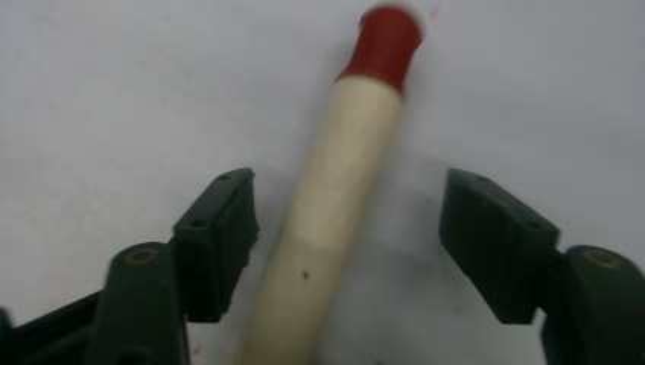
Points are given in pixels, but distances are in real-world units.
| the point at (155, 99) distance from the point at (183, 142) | 1.9 centimeters |
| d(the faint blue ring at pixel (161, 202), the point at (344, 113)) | No faint blue ring in this image |
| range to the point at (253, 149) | 11.7 centimeters |
